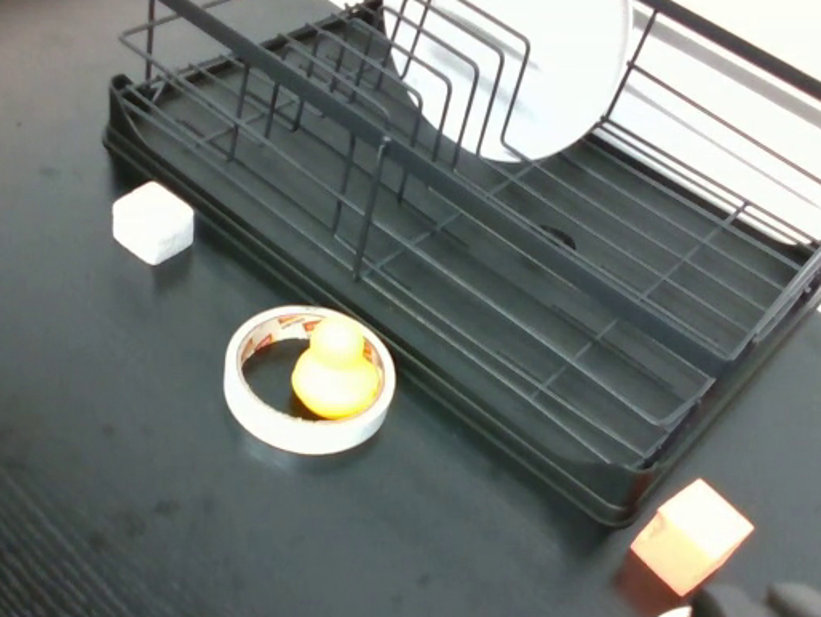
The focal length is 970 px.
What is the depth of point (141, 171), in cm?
63.7
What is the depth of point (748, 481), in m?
0.581
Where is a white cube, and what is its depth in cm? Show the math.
Location: (154, 222)
Edge pixels: (119, 198), (185, 247)
Size in the image = √((185 − 119)² + (247 − 198)²) = 82 px
Real size ≈ 4.7 cm
Depth = focal length × real size ÷ size in the image = 970 × 4.7 ÷ 82 = 55.6 cm
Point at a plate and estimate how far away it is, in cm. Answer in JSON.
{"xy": [572, 35], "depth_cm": 66.1}
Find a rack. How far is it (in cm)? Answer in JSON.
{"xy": [459, 251], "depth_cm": 65.0}
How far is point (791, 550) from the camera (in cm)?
55.5
